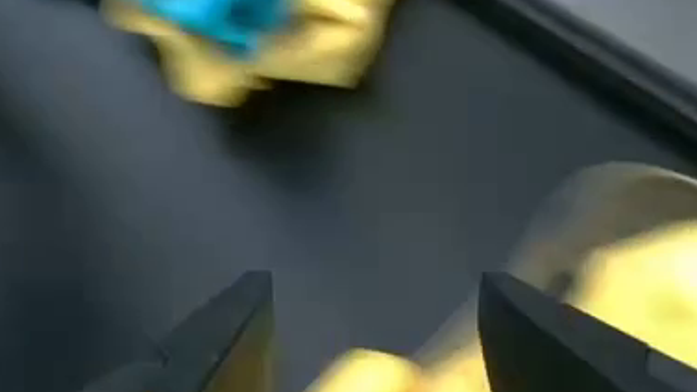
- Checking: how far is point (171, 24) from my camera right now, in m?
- 0.339 m
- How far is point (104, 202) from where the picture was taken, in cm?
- 36.0 cm
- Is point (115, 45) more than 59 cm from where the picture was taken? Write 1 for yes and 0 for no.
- 0
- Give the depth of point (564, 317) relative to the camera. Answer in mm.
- 88 mm
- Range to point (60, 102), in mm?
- 412 mm
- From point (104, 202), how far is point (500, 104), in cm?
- 24.4 cm
